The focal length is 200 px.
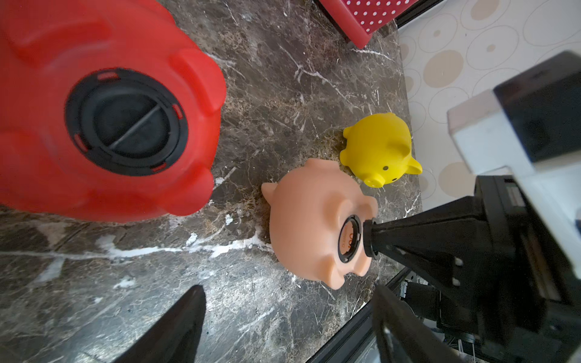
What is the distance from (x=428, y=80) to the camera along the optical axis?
686 millimetres

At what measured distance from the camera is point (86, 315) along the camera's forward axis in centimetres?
14.0

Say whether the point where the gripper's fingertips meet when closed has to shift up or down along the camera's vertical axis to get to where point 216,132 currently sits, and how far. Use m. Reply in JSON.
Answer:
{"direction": "up", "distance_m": 0.078}

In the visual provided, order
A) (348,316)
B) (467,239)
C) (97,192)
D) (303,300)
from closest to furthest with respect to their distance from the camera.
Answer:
(97,192) < (467,239) < (303,300) < (348,316)

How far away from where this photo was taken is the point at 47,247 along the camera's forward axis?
131 millimetres

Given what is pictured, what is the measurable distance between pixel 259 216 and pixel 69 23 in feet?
0.65

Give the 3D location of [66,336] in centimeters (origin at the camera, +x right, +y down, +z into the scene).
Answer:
(-14.5, 9.5, 13.3)

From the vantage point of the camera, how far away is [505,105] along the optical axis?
0.09 m

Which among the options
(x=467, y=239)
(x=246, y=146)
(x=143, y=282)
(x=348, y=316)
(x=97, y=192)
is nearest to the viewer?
(x=97, y=192)

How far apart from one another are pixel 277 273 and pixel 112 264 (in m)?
0.16

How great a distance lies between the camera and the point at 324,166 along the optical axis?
205 millimetres

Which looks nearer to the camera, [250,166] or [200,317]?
[200,317]

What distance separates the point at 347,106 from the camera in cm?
40.8

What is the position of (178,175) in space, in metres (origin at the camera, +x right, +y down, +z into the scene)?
(-0.056, -0.003, 0.104)

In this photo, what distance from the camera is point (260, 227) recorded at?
0.24m

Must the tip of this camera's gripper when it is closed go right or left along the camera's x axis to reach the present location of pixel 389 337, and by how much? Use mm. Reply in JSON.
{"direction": "right", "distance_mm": 41}

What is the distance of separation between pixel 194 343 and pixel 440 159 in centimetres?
81.3

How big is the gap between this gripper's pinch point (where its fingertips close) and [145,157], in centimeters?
9.1

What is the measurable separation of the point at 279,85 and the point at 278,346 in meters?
0.31

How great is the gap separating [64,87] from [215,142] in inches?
2.44

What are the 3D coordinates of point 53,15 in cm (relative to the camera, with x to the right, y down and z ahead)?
(-7.9, -5.3, 6.9)

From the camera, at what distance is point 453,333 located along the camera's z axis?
0.37 meters

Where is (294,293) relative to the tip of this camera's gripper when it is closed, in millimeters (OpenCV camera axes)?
(9, 87, 172)

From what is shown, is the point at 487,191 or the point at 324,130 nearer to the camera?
the point at 487,191

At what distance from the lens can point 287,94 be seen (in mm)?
295

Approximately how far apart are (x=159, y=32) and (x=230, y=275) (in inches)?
7.65

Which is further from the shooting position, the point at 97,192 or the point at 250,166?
the point at 250,166
